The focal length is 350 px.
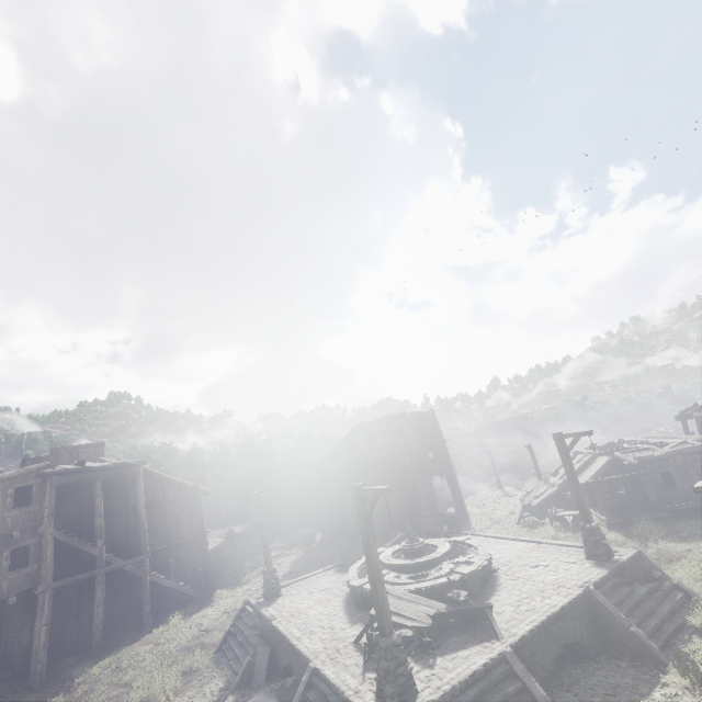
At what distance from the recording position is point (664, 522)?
20.0 m

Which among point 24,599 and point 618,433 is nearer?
point 24,599

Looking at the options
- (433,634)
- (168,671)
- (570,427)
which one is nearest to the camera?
(433,634)

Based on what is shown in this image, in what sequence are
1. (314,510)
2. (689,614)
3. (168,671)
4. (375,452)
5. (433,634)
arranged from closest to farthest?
(433,634) < (689,614) < (168,671) < (375,452) < (314,510)

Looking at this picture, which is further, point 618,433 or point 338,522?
point 618,433

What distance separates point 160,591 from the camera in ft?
74.2

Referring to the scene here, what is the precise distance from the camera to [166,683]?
13.2 metres

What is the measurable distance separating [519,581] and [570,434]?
5.97 metres

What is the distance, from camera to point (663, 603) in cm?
1166

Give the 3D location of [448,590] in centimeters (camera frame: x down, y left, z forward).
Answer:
(839, -340, 1228)

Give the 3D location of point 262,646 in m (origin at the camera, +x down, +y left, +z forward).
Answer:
(11.56, 3.45, 13.73)

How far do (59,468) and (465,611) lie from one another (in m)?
21.1

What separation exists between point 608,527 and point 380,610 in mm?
19369

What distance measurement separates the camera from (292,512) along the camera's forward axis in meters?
43.8

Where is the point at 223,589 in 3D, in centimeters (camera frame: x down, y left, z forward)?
(1606, 860, 2362)

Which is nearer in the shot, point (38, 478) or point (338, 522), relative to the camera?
point (38, 478)

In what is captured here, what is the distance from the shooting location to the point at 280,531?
122ft

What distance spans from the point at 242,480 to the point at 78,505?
58.4 ft

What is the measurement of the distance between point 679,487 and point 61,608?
36.0 metres

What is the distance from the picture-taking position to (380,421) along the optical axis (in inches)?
1196

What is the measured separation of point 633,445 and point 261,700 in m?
28.6

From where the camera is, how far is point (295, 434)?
40.3 metres

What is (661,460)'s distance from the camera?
21.8 m
